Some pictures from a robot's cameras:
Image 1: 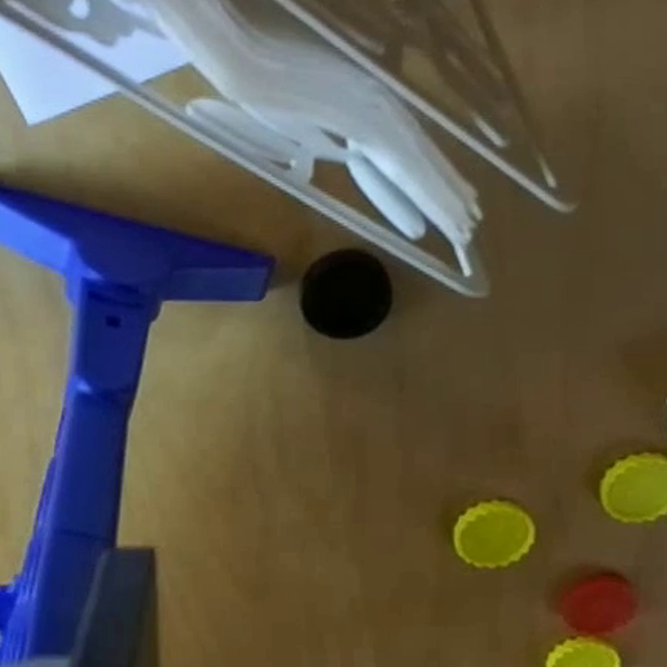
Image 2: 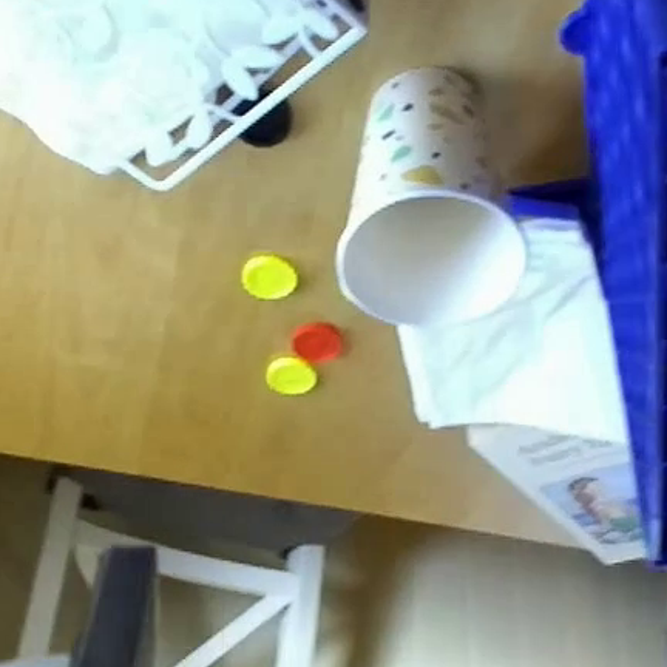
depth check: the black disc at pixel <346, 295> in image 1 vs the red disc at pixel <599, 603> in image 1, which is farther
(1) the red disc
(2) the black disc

(1)

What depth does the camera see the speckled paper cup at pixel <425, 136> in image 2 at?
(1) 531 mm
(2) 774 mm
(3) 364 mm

(1)

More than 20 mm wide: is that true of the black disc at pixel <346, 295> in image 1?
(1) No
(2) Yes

(2)

